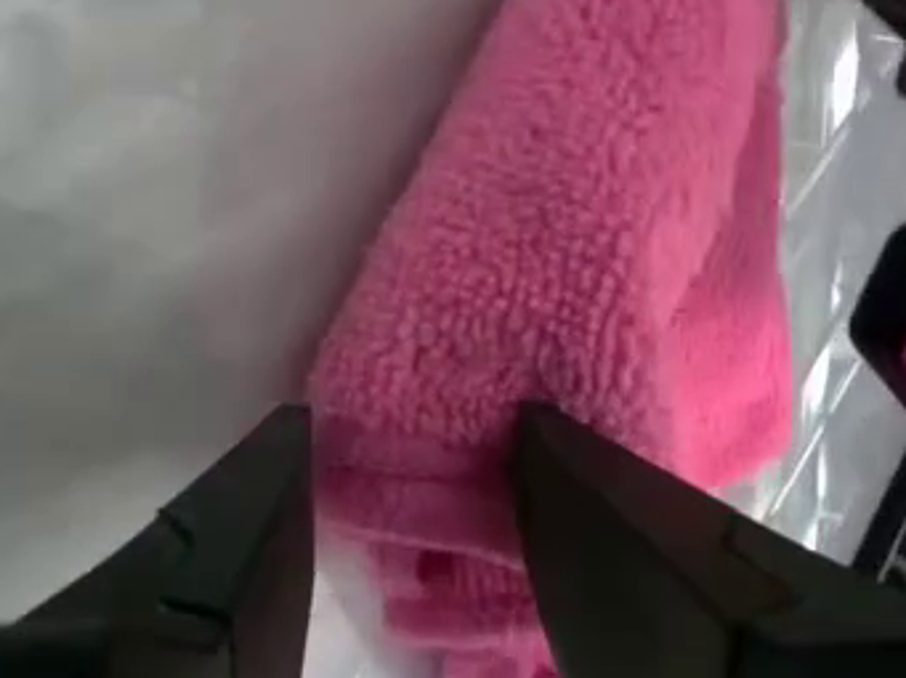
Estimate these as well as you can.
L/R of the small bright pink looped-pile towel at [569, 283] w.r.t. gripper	right
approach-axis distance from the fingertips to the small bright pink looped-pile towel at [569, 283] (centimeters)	0.7
